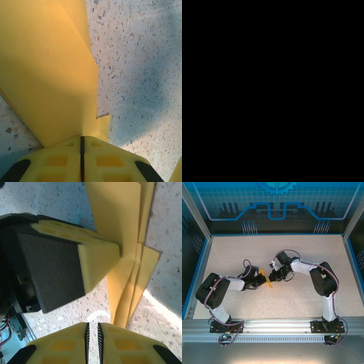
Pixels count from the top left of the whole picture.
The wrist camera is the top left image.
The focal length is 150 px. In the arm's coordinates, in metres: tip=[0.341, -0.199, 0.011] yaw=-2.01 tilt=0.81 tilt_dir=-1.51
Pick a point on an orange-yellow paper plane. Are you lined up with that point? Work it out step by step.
Orange-yellow paper plane: pixel (33, 52)
Spot straight below the gripper: (78, 141)
Error right in the picture ≈ -0.031 m
Error up in the picture ≈ 0.052 m
Picture right, in the arm's axes = (cos(yaw), sin(yaw)) = (cos(-2.01), sin(-2.01)) = (-0.425, -0.905)
Picture up, in the arm's axes = (-sin(yaw), cos(yaw)) = (0.905, -0.425)
Move = error right × picture right + error up × picture up = -0.031 × (-0.425, -0.905) + 0.052 × (0.905, -0.425) = (0.060, 0.006) m
Target = tip + move = (0.341, -0.199) + (0.060, 0.006) = (0.401, -0.193) m
Distance to move = √(0.060² + 0.006²) = 0.060 m
Lined up (within 0.02 m)? 0.060 ≥ 0.02, so no
